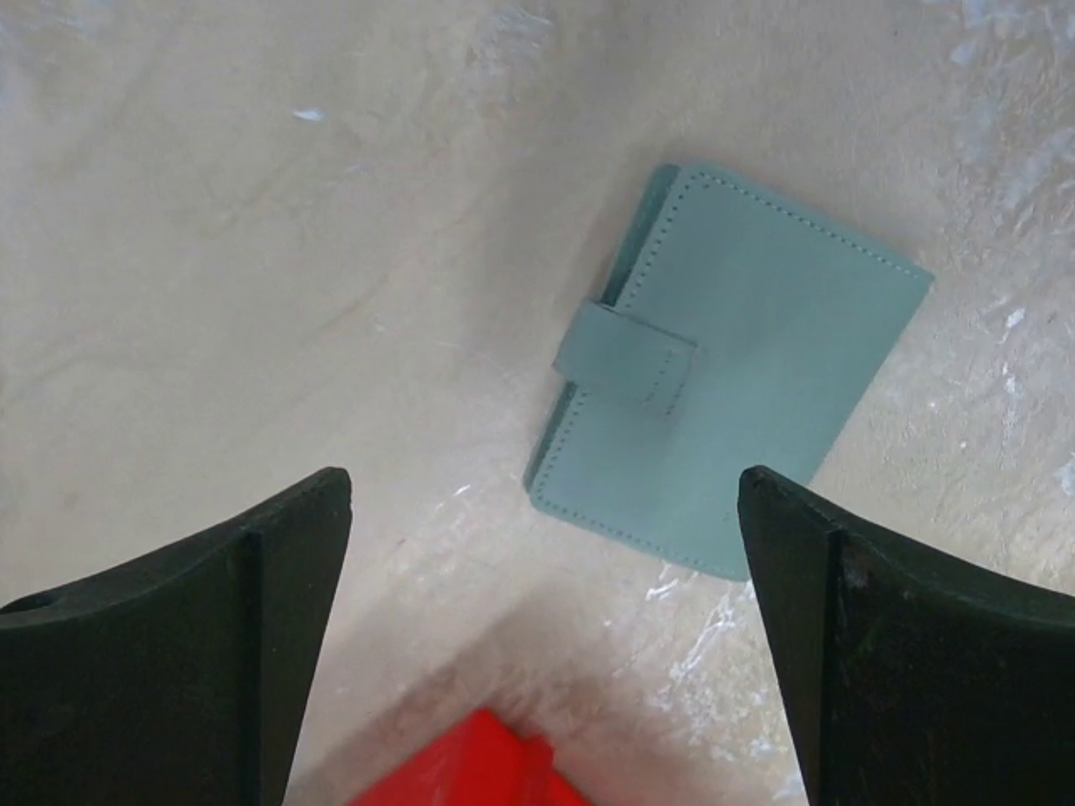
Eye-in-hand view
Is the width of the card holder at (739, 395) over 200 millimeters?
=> No
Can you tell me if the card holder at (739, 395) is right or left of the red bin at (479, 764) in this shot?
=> Right
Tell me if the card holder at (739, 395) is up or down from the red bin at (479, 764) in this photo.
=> Up
